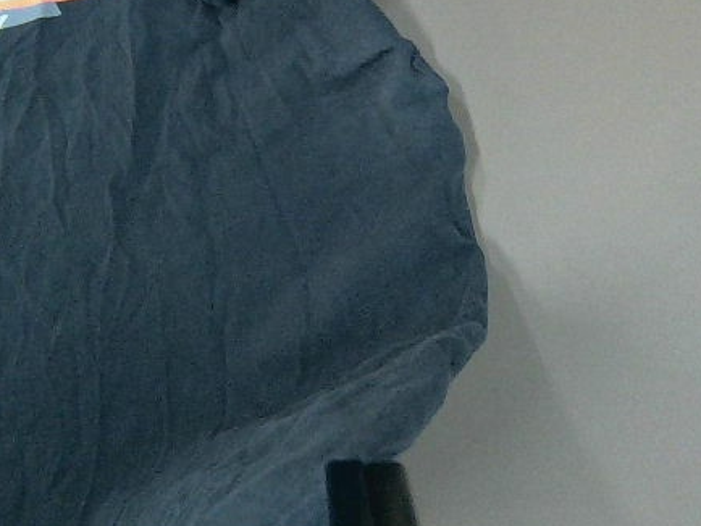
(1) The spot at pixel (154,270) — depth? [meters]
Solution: 0.333
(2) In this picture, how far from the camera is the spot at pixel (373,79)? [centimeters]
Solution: 33.5
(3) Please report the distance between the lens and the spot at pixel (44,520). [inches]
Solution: 13.2
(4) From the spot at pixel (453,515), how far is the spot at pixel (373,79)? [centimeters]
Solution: 19.0
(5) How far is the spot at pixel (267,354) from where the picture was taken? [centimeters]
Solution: 32.2
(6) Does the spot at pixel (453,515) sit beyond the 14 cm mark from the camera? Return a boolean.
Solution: true
